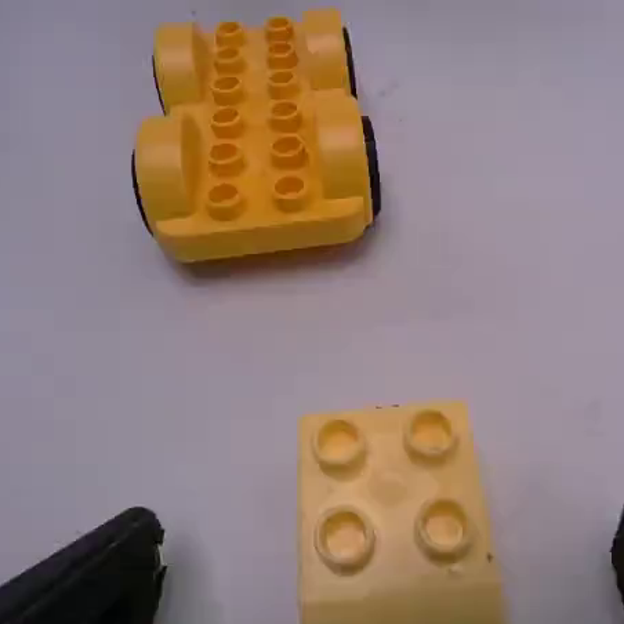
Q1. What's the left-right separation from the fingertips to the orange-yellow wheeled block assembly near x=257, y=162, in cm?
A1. 3.5cm left.

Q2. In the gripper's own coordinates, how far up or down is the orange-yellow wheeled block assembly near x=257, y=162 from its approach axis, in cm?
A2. 5.2cm up.

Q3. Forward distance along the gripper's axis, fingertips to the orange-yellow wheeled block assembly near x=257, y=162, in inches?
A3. 3.0in.

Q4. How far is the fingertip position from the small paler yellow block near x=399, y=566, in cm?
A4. 0.8cm.

